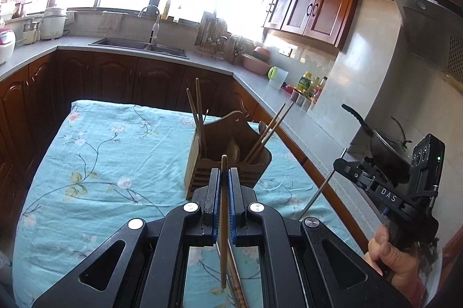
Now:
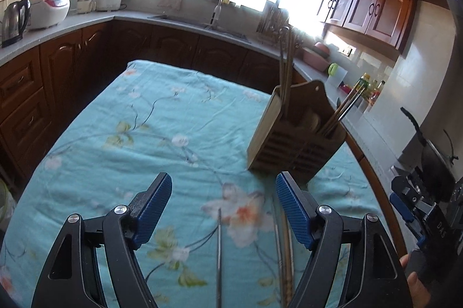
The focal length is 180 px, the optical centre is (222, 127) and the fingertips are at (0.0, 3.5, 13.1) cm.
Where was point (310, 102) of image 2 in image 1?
[232, 133]
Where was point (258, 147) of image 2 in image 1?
[189, 180]
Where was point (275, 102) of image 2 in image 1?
[196, 139]
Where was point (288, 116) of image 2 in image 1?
[208, 153]
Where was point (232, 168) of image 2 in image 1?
[172, 200]
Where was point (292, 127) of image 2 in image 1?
[214, 162]
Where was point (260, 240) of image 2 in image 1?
[205, 258]
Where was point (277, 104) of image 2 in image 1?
[196, 145]
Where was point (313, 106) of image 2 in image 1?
[235, 136]
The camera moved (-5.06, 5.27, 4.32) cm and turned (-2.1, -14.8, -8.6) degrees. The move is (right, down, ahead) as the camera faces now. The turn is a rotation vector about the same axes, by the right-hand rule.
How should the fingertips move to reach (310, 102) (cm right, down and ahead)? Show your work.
Same point in image 1: (232, 133)
Lens distortion: too large to triangulate
Depth by eye ~ 29.1 cm
Right of the camera ~ 15.6 cm
Down from the camera ~ -4.4 cm
From the fingertips = (right, down, depth) - fingertips = (15.6, -4.4, 29.1) - (0.0, 3.5, 13.1) = (15.6, -7.9, 16.0) cm
Between the fingers? no
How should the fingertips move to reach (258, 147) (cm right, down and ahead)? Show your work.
Same point in image 1: (189, 180)
Lens distortion: too large to triangulate
Depth by eye ~ 29.4 cm
Right of the camera ~ 6.1 cm
Down from the camera ~ 3.2 cm
From the fingertips = (right, down, depth) - fingertips = (6.1, 3.2, 29.4) - (0.0, 3.5, 13.1) = (6.1, -0.3, 16.3) cm
Between the fingers? no
